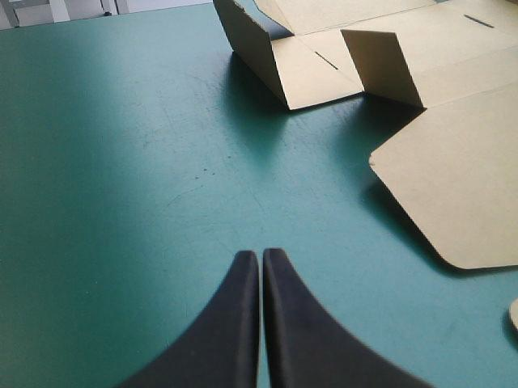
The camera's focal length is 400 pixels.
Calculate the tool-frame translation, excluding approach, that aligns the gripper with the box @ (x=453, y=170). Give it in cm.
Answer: right: 19.8, then down: 6.7
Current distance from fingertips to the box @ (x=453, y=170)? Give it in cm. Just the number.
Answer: 34.5
